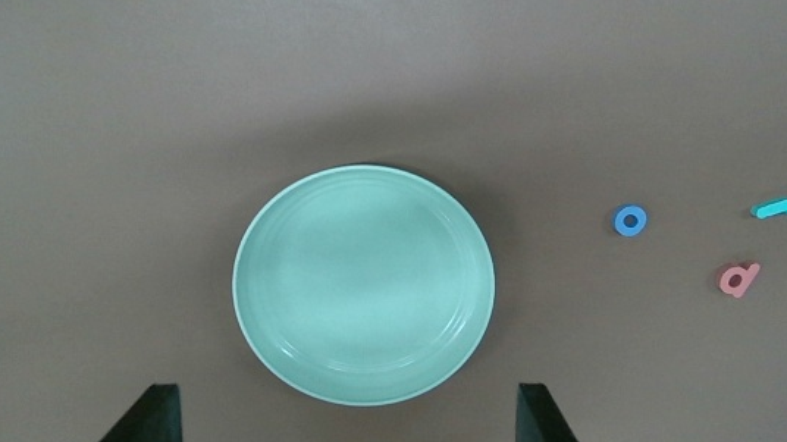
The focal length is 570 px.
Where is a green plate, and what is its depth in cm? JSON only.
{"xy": [363, 284], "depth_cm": 45.0}
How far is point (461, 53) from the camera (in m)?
0.415
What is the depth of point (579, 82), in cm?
42.2
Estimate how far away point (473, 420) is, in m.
0.489
